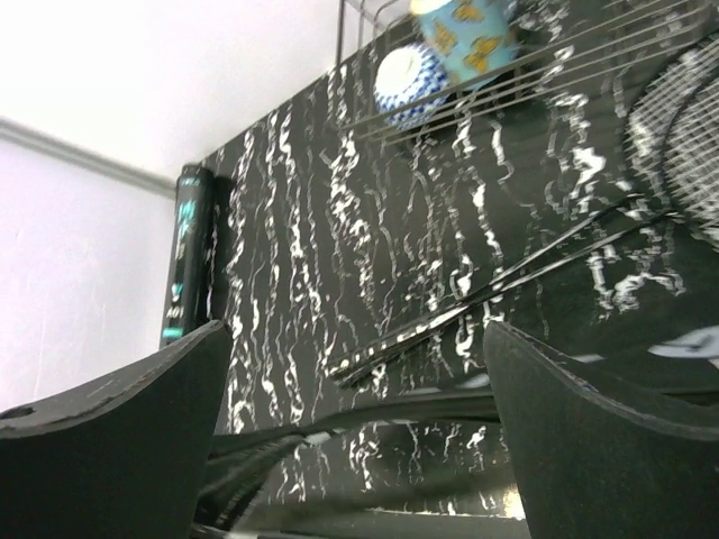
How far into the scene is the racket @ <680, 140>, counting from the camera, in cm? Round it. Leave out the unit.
41

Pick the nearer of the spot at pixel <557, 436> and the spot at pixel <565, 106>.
spot at pixel <557, 436>

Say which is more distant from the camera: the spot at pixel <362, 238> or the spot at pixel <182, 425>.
spot at pixel <362, 238>

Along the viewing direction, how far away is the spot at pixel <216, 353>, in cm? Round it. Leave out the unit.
13

